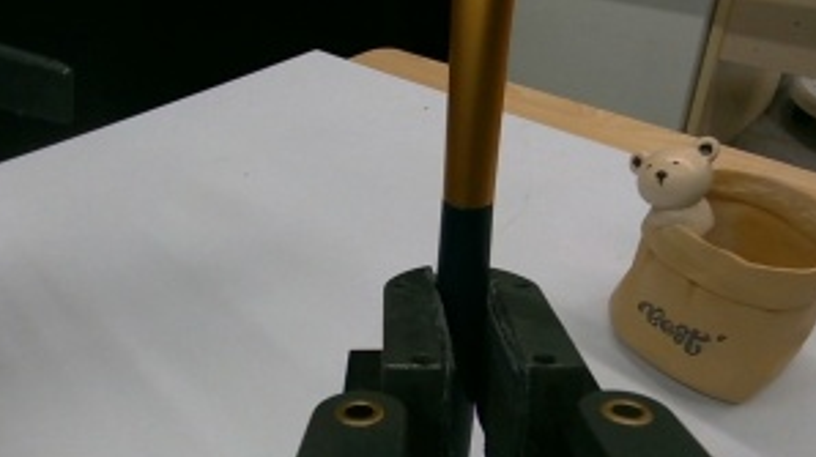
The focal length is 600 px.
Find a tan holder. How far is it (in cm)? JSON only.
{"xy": [721, 291], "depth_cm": 22.8}
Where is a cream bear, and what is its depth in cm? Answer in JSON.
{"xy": [672, 171], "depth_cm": 22.7}
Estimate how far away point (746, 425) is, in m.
0.252
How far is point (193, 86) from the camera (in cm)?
119.6
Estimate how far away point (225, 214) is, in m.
0.407
